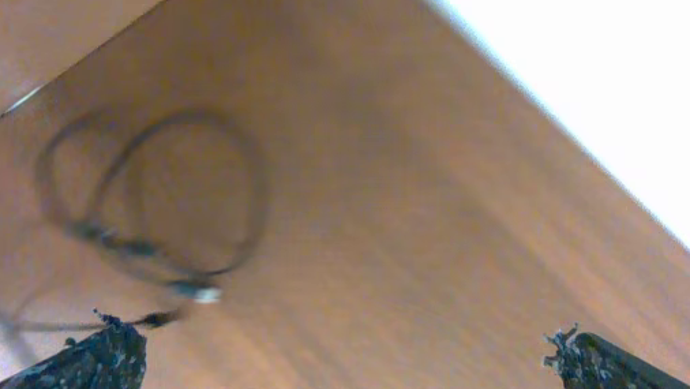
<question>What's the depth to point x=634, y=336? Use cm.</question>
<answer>45.9 cm or so.</answer>
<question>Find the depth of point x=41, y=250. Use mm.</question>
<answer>About 423 mm.</answer>
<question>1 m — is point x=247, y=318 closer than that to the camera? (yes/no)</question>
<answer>yes</answer>
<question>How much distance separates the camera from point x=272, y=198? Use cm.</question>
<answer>The depth is 45.1 cm.</answer>
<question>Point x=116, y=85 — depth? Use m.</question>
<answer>Close to 0.458 m.</answer>
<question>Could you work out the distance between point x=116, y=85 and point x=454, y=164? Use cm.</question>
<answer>That's roughly 36.0 cm.</answer>
